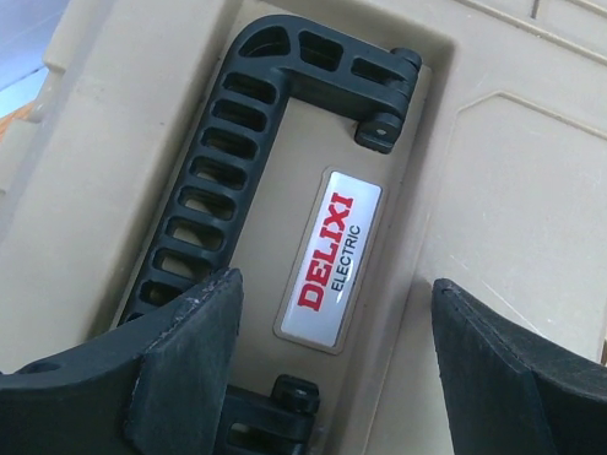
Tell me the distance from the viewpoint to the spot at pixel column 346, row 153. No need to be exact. 166 mm.
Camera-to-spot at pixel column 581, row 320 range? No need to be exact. 157 mm.
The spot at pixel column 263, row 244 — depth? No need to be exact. 156 mm.
